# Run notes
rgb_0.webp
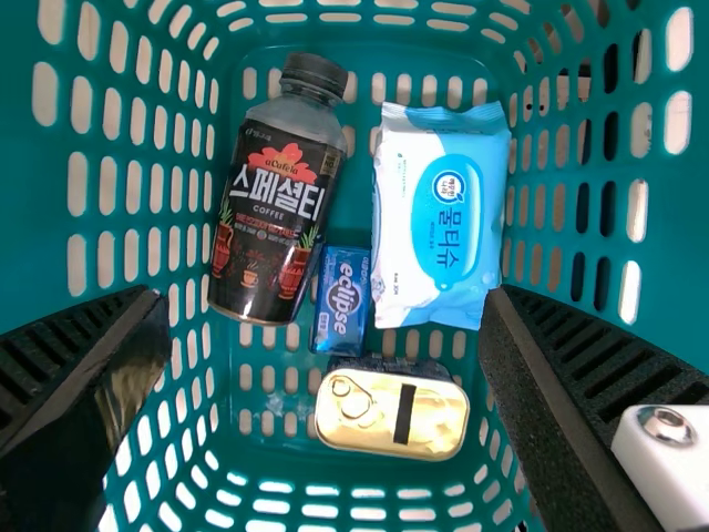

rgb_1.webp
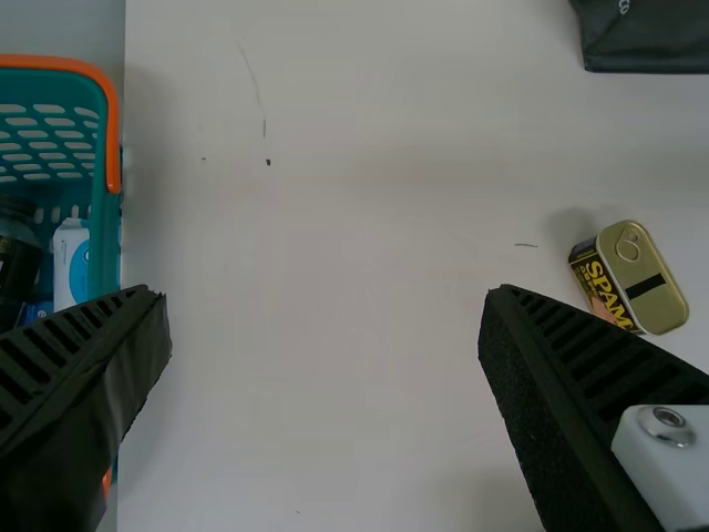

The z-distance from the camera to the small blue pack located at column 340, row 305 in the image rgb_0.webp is 30.1 centimetres.
